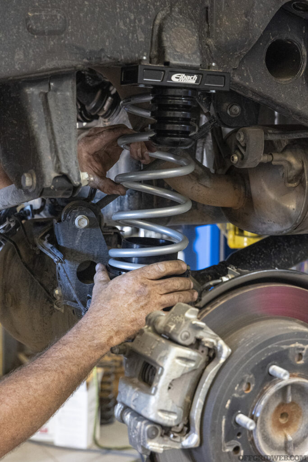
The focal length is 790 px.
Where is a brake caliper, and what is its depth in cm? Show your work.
Pixel: (167, 379)
Endpoints: (148, 453), (188, 306)
Apparent size = sqrt((188 - 148)**2 + (453 - 306)**2) = 152 px
Physical size ~ 22.3 cm
Depth = focal length * physical size / apparent size = 790 * 22.3 / 152 = 115.9 cm
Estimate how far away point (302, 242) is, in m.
1.555
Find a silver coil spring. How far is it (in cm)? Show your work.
Pixel: (150, 189)
Endpoints: (143, 265), (150, 95)
Apparent size = sqrt((150 - 143)**2 + (265 - 95)**2) = 170 px
Physical size ~ 28.0 cm
Depth = focal length * physical size / apparent size = 790 * 28.0 / 170 = 130.1 cm
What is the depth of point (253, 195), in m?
1.433
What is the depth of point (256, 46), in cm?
119.3
